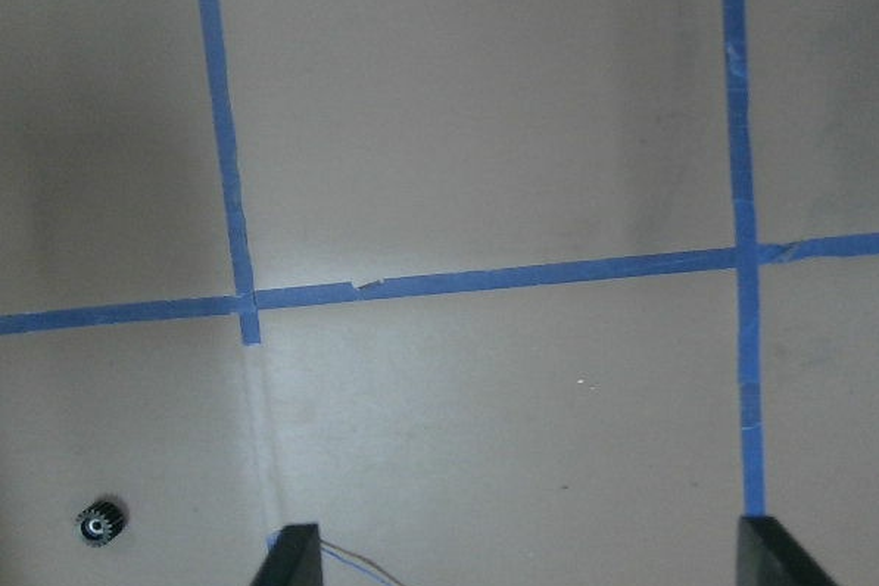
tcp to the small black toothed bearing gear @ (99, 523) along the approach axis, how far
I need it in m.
~0.195 meters.
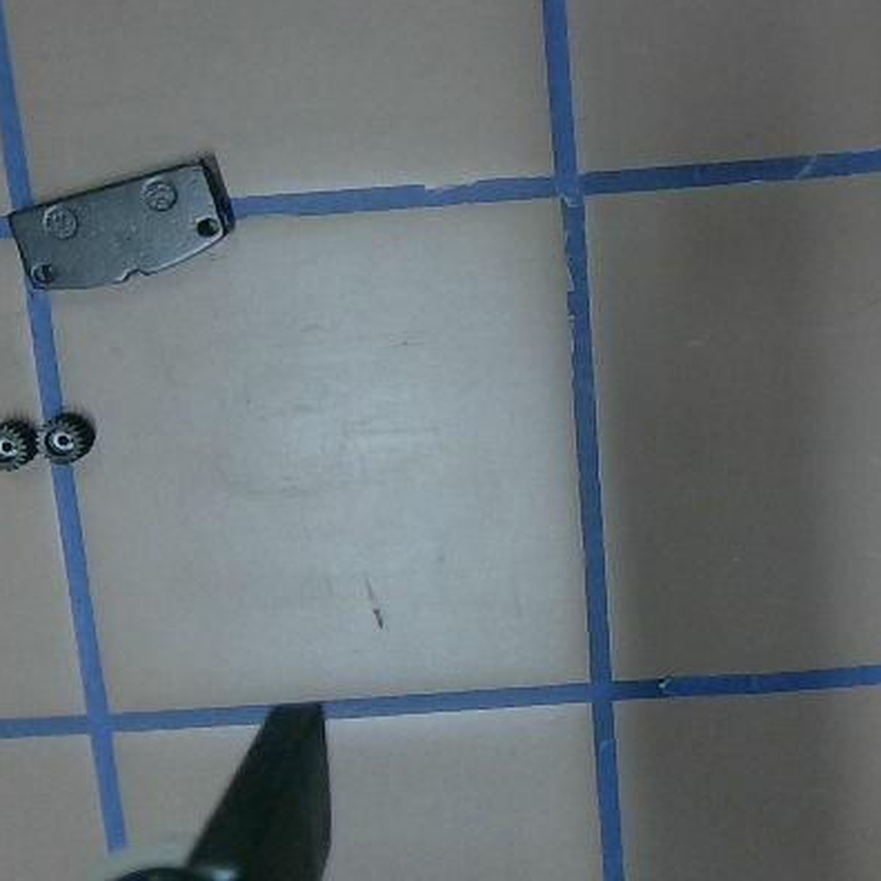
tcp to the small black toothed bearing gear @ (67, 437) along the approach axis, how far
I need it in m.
~0.299 meters.
